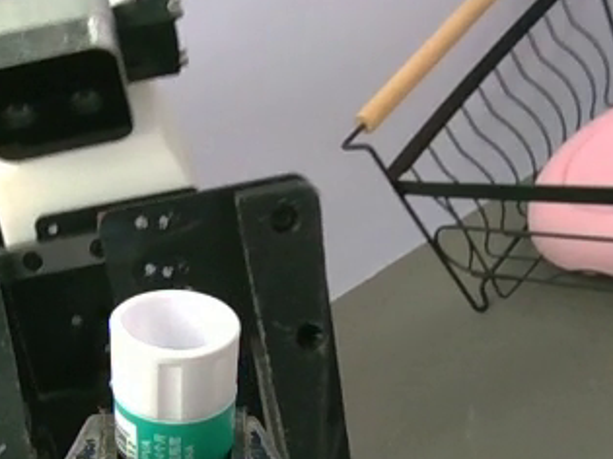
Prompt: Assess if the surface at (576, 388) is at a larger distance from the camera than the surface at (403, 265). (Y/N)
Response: N

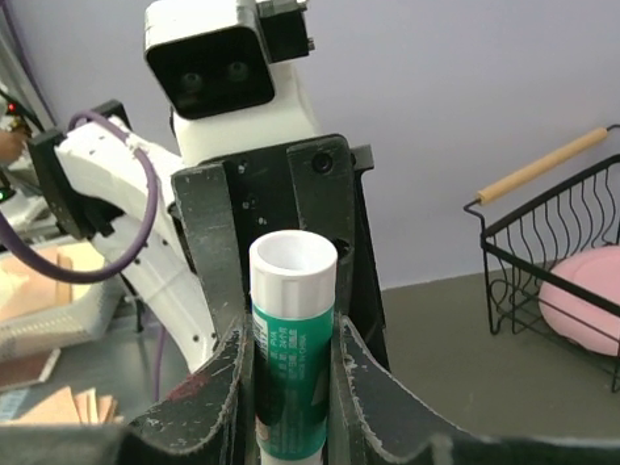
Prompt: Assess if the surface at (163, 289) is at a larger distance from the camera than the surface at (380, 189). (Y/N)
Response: N

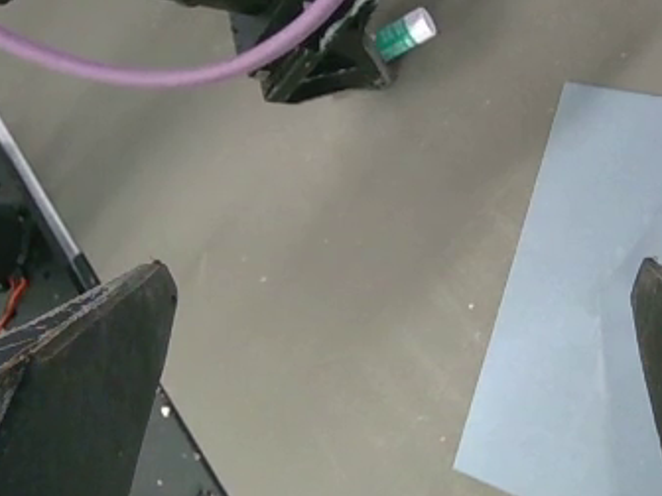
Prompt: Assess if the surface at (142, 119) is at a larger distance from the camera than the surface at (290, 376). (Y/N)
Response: Y

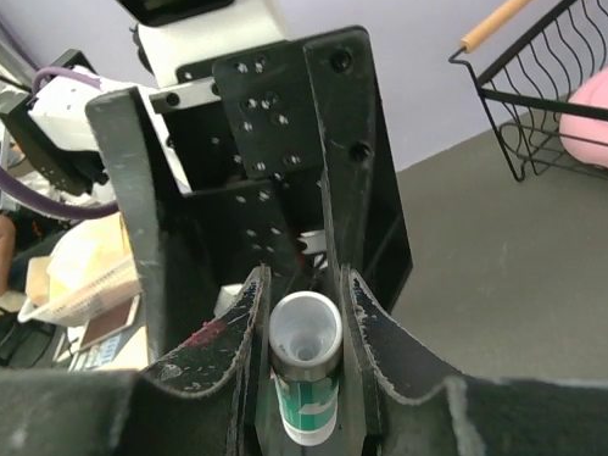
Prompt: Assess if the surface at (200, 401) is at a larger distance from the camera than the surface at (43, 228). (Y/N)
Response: N

